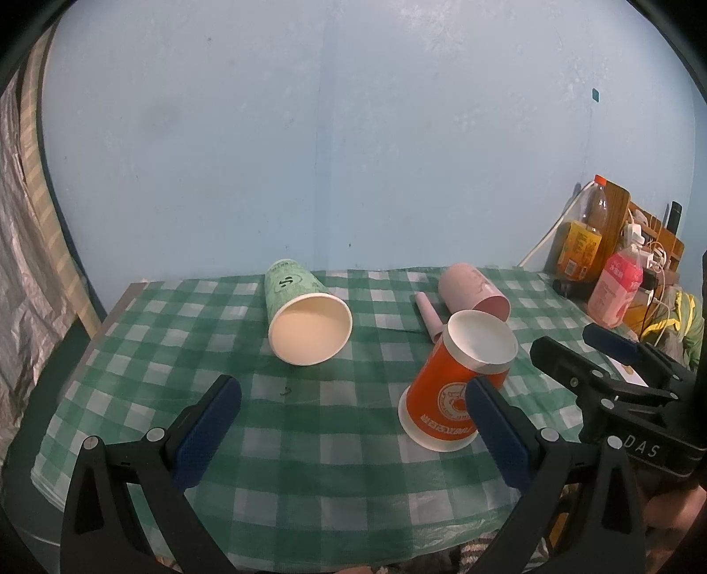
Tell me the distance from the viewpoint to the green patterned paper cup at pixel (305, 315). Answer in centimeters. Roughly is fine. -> That's 30 centimeters.
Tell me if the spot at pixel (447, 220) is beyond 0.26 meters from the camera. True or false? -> true
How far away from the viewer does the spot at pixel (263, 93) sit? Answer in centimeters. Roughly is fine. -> 27 centimeters or so.
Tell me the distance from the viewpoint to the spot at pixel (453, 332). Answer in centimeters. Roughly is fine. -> Its depth is about 18 centimeters.
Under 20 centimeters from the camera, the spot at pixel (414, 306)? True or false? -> false
